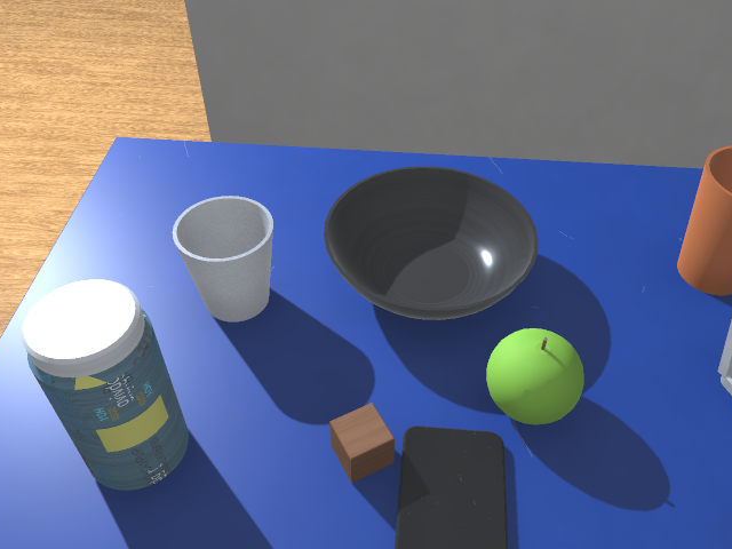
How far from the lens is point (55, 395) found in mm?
372

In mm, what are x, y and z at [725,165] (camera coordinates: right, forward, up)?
(296, 547, 90)

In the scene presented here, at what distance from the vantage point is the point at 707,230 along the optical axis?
530mm

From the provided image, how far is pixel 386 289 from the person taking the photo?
0.566 meters

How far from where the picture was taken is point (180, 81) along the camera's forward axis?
81.53 inches

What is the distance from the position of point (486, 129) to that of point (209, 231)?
619mm

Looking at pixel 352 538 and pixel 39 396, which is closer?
pixel 352 538

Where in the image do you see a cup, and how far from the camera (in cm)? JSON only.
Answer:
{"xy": [725, 219], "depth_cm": 51.0}

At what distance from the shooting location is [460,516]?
0.425 metres

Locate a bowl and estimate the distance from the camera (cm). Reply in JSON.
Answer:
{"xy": [430, 241], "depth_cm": 60.8}

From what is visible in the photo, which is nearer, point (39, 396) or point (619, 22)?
point (39, 396)

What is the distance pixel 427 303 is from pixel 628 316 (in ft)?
0.545

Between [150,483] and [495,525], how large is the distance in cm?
22.0

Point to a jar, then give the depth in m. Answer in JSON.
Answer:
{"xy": [106, 382], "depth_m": 0.367}

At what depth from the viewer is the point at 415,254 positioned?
59.7cm

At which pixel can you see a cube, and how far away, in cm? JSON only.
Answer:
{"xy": [361, 442], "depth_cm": 43.6}

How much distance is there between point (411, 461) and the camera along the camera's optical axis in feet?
1.484

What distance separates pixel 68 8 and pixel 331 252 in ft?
7.540

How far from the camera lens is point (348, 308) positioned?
0.558 m

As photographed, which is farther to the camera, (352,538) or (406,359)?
(406,359)

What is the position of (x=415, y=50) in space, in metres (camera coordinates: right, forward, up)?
(0.071, 0.965, 0.316)
